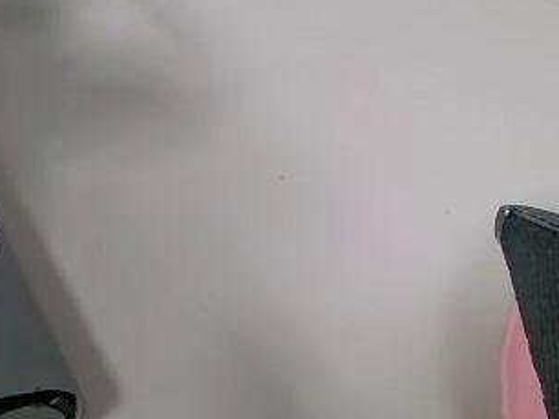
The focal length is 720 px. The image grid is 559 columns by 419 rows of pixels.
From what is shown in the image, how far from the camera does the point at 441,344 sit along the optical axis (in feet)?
0.800

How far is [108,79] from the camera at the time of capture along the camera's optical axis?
339mm

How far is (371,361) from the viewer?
0.237 metres

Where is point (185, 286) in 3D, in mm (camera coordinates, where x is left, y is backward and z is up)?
(33, -252, -27)

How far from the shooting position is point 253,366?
23.1 cm

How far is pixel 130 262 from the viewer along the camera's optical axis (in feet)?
0.843

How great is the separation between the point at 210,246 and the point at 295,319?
1.71 inches

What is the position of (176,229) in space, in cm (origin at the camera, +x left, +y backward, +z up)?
(3.9, -27.1, -0.7)

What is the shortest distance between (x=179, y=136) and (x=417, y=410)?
151 mm

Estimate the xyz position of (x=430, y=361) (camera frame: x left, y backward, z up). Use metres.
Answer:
(-0.047, -0.239, -0.048)

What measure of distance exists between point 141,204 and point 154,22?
145 mm

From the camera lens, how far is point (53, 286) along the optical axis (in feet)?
0.803

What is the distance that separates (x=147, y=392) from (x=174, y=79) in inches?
6.75

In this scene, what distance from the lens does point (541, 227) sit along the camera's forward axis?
96 millimetres

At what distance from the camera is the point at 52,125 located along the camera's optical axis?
31.0cm

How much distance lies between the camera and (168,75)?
1.130 ft
